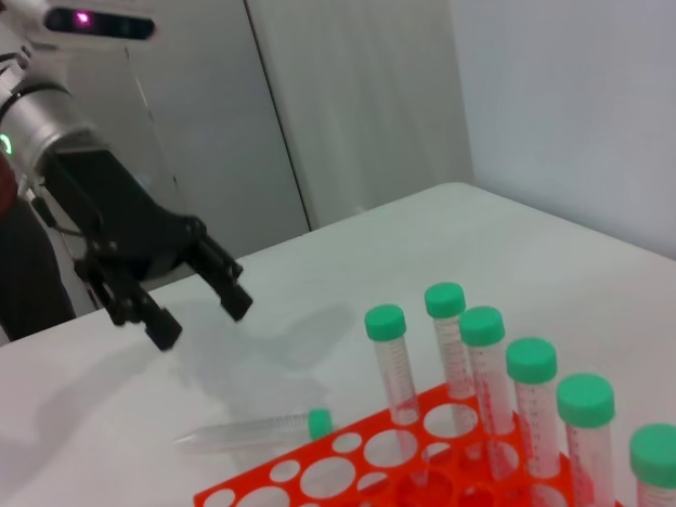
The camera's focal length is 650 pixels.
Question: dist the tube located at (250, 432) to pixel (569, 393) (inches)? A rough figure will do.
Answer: Approximately 11 in.

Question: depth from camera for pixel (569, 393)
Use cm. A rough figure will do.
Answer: Approximately 25 cm.

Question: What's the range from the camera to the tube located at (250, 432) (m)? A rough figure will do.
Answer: Approximately 0.48 m.

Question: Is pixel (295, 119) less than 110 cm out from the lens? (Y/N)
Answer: N.

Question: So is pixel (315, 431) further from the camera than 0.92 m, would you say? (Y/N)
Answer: N.

